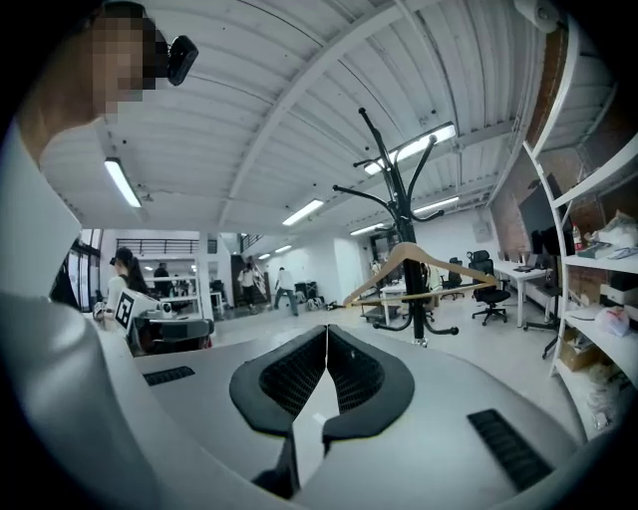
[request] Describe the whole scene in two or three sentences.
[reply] A gripper with dark, textured jaws points into a bright open workspace with a corrugated white ceiling and strip lights. A wooden hanger hangs in front of a black coat stand, with white shelving, desks and office chairs to the right. Several people are on the left and in the background, including one close to the camera whose face is pixelated.
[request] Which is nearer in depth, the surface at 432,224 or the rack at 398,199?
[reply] rack at 398,199
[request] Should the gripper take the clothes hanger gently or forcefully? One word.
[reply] Gently
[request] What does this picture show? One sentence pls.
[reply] A fisheye view from a gripper facing a wooden hanger and a black coat stand in a large office or workshop space with people around.
